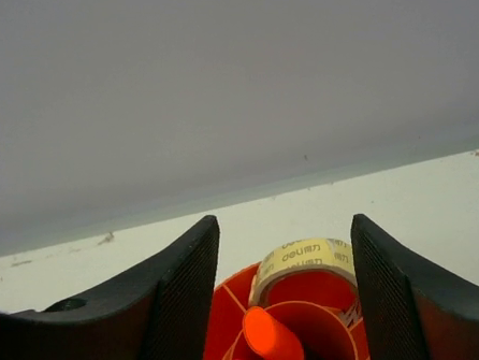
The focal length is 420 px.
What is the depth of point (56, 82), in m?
0.337
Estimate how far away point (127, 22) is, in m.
0.314
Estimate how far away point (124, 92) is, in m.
0.355
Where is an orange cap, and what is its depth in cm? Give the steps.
Position in the image: (270, 337)
Edges: (262, 356), (285, 325)
Apparent span = sqrt((285 - 262)**2 + (356 - 325)**2) = 39 px
True span ~ 1.9 cm
Distance from the camera = focal length * true span / apparent span = 420 * 1.9 / 39 = 20.5 cm
